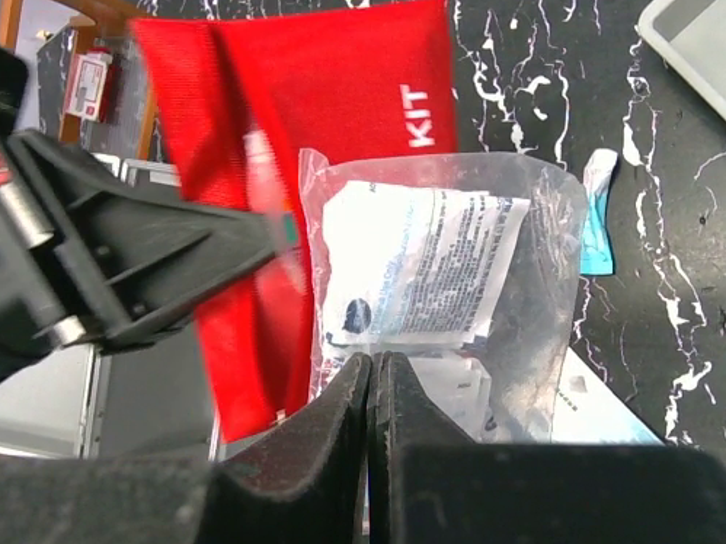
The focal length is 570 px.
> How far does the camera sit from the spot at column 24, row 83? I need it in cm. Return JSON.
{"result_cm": 28.8}
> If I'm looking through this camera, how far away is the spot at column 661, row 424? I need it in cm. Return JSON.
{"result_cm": 30.9}
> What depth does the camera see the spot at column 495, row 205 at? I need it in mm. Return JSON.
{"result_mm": 143}
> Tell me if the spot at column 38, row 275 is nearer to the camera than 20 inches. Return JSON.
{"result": true}
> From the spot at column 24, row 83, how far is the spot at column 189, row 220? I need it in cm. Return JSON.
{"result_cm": 11.4}
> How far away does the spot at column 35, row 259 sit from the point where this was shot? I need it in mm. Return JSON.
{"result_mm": 242}
